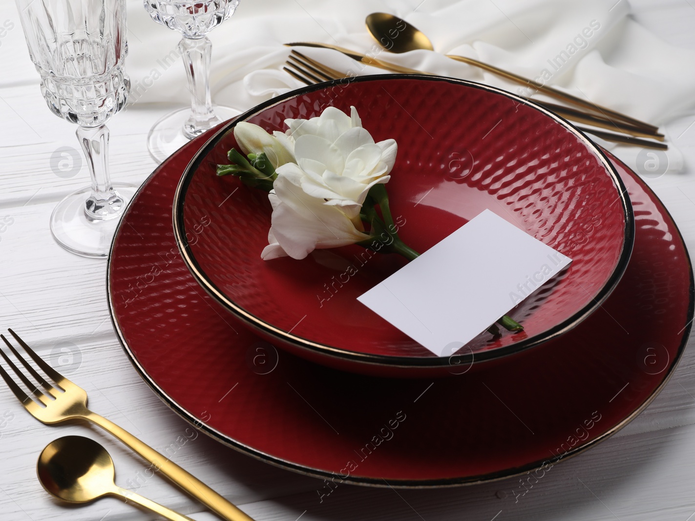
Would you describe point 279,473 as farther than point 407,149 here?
No

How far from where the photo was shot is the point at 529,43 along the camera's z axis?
0.81m

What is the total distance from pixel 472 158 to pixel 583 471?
10.9 inches

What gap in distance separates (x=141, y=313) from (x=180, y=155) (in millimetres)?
164

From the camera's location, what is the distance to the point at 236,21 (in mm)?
829

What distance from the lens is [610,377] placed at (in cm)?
42

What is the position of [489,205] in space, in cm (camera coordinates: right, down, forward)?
(12, -5, 55)

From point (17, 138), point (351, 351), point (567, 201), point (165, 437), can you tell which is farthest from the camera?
point (17, 138)

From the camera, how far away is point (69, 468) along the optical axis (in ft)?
1.33

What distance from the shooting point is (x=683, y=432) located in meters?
0.44

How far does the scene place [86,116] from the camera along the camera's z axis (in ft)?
1.73

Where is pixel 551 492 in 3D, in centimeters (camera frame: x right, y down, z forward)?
(12, 14, 40)

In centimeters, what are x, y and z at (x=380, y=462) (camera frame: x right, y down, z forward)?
(2, 11, 37)

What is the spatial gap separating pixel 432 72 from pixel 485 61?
0.07m

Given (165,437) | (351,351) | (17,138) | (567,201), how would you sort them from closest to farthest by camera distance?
(351,351)
(165,437)
(567,201)
(17,138)

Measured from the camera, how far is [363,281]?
0.49 meters

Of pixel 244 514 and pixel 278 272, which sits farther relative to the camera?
pixel 278 272

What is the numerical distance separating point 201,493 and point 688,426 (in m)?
0.32

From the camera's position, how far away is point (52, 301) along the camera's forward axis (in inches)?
20.8

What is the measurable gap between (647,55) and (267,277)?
22.9 inches

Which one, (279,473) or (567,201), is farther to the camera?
(567,201)

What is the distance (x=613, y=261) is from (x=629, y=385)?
0.08m

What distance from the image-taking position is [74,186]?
0.64 m
